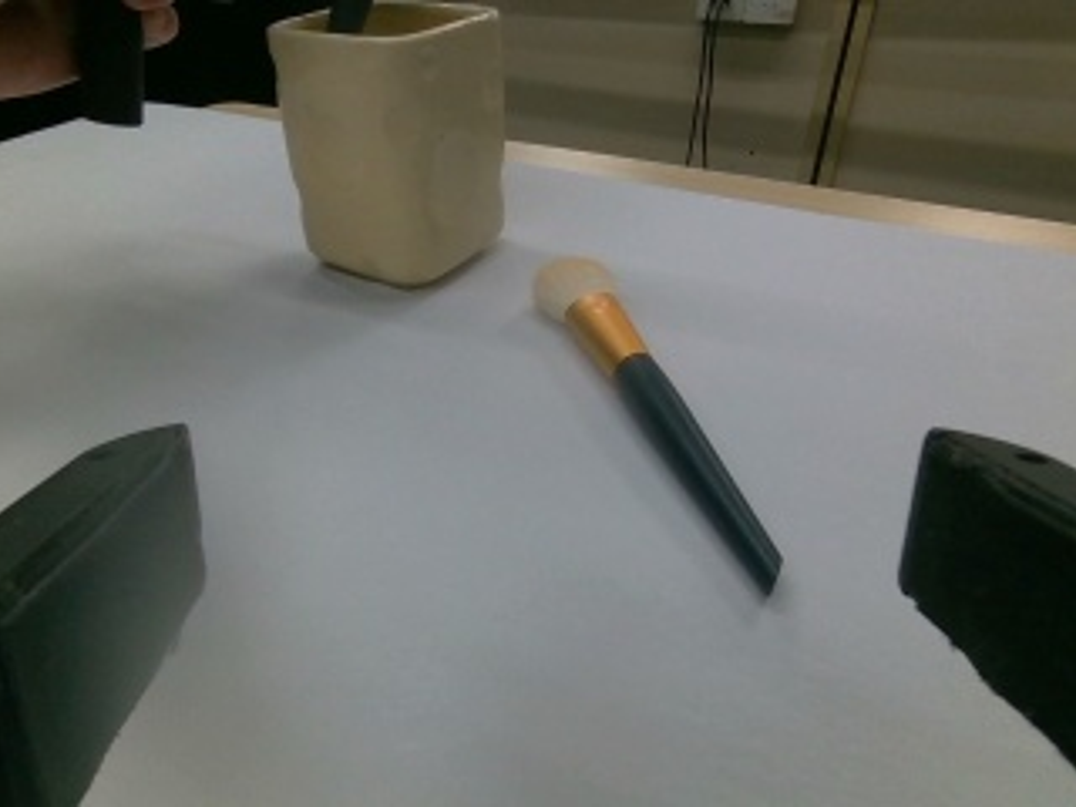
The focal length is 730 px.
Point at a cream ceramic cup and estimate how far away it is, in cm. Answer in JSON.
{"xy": [388, 92], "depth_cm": 28.1}
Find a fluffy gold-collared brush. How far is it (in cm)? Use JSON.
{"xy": [576, 287], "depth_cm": 30.1}
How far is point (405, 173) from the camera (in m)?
0.301
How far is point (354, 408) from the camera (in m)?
0.269
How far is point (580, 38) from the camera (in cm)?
148.6
